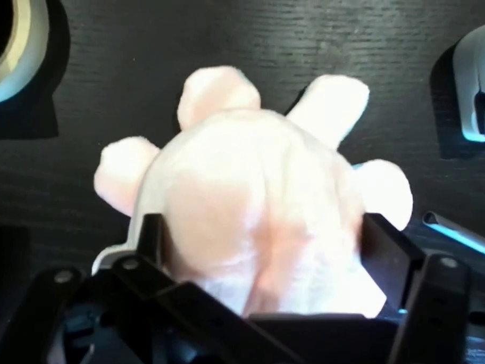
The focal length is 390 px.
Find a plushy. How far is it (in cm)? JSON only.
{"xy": [232, 159], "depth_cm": 15.7}
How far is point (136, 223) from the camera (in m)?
0.17
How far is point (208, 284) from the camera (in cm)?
14.8
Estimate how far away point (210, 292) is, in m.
0.15
